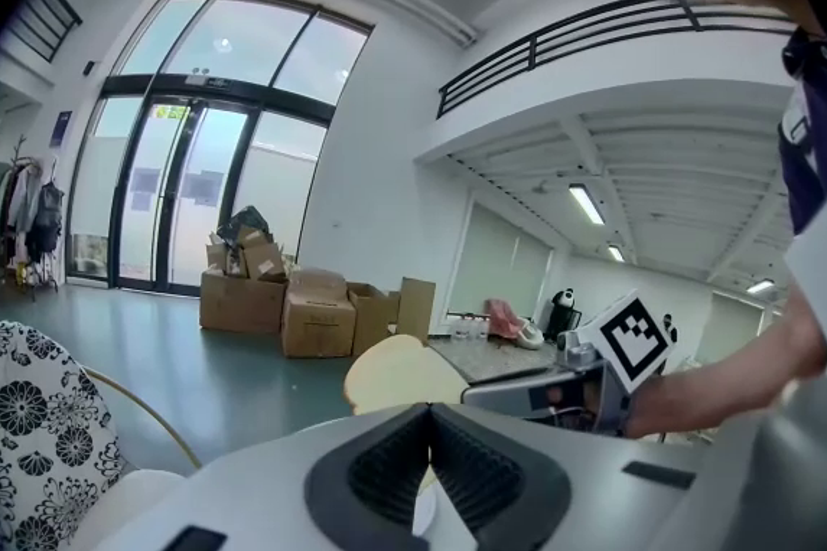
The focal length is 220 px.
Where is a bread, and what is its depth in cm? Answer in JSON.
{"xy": [393, 374], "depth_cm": 20.9}
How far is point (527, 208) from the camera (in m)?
4.026
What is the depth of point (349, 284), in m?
2.430
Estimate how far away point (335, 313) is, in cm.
171.2
